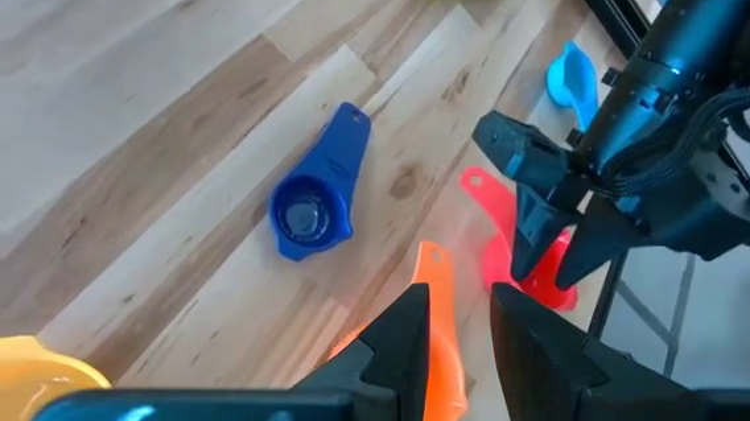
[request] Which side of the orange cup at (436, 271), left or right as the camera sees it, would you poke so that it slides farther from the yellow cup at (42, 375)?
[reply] left
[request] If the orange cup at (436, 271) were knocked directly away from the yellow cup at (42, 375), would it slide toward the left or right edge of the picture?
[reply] right
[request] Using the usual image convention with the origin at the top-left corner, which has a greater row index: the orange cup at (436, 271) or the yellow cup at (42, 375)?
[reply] the yellow cup
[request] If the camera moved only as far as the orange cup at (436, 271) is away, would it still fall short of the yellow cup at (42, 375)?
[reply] no
